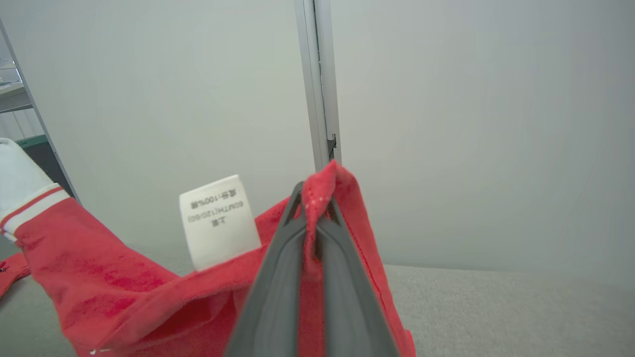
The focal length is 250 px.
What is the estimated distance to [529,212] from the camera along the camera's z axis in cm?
51.7

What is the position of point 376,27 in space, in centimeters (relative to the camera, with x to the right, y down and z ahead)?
(11.6, -28.8, 46.6)

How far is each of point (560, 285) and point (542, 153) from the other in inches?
11.12

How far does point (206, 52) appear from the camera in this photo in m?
0.567

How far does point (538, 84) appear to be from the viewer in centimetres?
43.1

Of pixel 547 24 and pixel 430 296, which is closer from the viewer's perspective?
pixel 430 296

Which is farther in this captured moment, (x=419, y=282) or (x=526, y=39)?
(x=526, y=39)

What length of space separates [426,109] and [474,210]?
0.853 ft

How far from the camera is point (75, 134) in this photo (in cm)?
78.0

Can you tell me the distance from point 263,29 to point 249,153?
11.41 inches

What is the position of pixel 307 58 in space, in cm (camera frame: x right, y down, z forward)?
(-1.8, -25.1, 52.0)

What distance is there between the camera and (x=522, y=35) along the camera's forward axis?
412 millimetres

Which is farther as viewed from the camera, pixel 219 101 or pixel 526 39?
pixel 219 101

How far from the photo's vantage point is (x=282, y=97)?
0.560 meters

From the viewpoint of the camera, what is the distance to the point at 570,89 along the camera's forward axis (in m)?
0.420

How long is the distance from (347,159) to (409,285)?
32.0 cm

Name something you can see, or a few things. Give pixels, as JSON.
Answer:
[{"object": "white label", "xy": [218, 221]}]

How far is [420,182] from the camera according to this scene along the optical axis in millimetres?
556
